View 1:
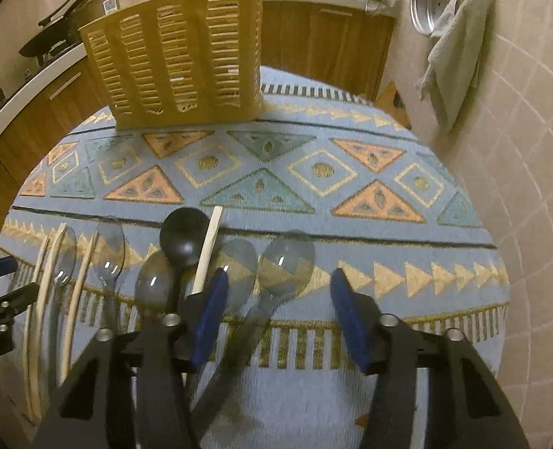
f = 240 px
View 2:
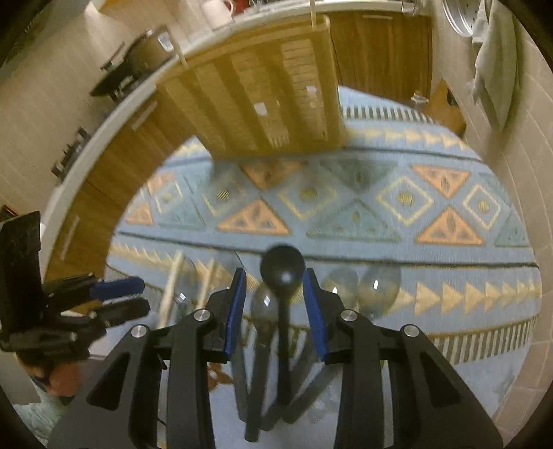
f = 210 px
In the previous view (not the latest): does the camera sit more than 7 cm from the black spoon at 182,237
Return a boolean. True
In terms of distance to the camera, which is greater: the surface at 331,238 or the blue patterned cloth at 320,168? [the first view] The blue patterned cloth at 320,168
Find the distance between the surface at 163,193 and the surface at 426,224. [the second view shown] Around 34.7 cm
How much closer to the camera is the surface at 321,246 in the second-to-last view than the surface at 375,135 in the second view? 6.2 cm
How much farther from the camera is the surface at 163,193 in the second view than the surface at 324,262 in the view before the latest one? 13.7 cm
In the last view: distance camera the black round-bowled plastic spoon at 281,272 Around 17.2 cm
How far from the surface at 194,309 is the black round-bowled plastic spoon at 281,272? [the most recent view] Around 10.5 cm
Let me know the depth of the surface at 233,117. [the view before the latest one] Around 22.9 cm
